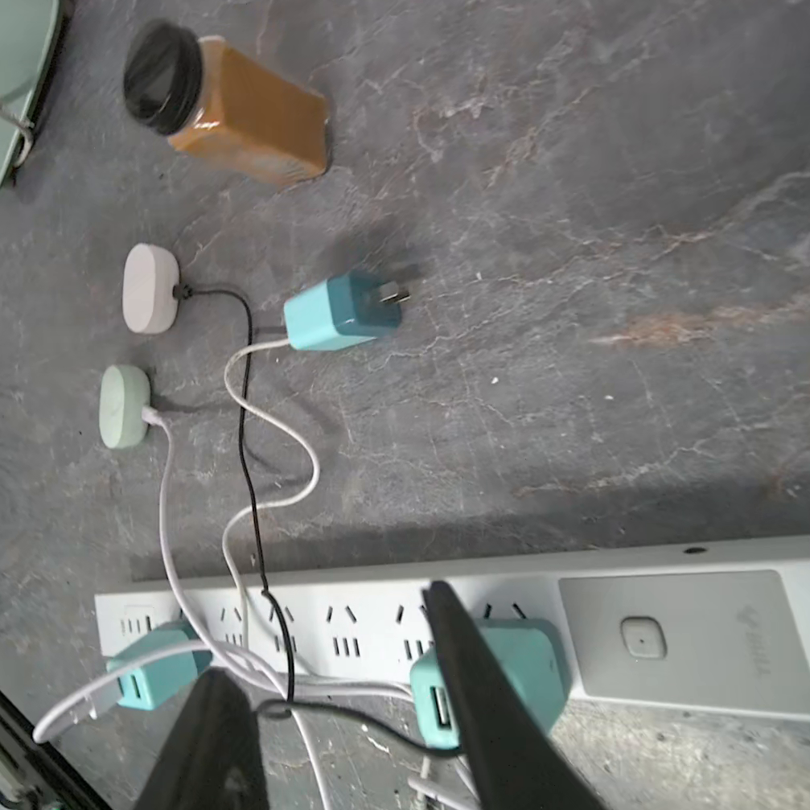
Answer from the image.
Q1. The strip at [689, 640] sits on which side of the fingers, left or right?
A1. Right, I think.

Q2. Quick one: depth of the strip at [689, 640] (m)? A rough figure will do.
A2. Close to 0.18 m.

